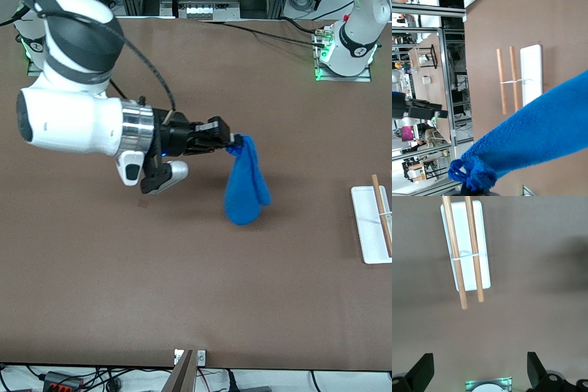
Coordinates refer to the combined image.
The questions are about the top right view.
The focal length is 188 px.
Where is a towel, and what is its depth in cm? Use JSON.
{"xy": [555, 135], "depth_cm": 16.8}
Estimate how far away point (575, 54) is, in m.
0.558
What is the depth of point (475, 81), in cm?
121.8
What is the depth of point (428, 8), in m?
1.057
